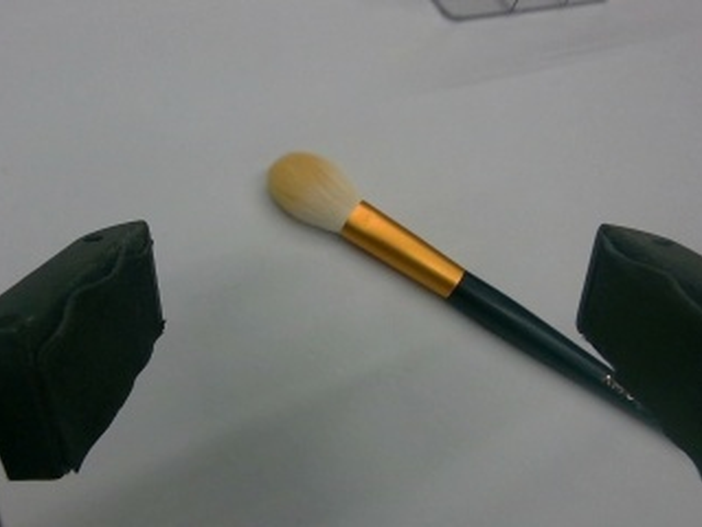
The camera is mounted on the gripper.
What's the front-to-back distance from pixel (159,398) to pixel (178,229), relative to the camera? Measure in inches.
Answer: 1.3 inches
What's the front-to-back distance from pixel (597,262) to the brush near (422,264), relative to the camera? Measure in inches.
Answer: 3.6 inches
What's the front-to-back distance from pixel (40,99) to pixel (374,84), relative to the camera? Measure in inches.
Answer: 1.8 inches
